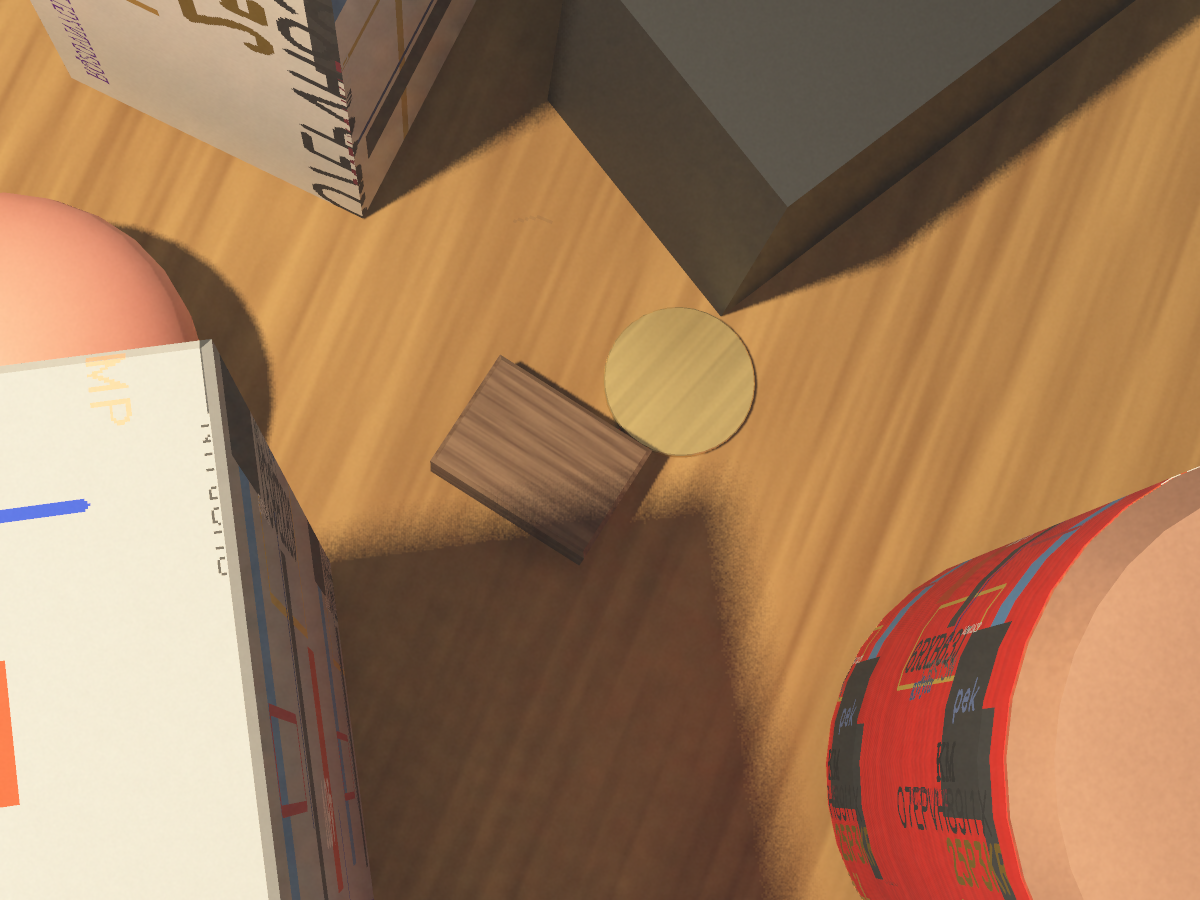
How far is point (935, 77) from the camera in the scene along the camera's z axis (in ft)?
0.881

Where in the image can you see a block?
(539, 459)

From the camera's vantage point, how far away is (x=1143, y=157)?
338 mm

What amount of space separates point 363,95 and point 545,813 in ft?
0.380

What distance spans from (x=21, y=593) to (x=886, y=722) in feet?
0.501

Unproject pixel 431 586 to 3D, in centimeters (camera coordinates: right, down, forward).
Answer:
(-2.7, 2.2, 31.6)

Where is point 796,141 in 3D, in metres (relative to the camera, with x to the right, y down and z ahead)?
(0.027, -0.042, 0.266)

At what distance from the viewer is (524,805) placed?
1.023ft

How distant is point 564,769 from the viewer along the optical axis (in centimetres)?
31.3

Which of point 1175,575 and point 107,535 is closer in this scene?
point 107,535

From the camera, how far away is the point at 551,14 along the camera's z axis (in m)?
0.334

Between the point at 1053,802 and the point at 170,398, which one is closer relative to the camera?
the point at 170,398

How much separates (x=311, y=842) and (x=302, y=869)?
0.016 metres

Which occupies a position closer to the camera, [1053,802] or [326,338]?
[1053,802]

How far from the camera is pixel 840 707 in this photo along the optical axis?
1.014 ft

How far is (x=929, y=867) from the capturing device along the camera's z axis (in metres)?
0.252

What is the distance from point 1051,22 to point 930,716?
106mm

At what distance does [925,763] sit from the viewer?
0.248 m
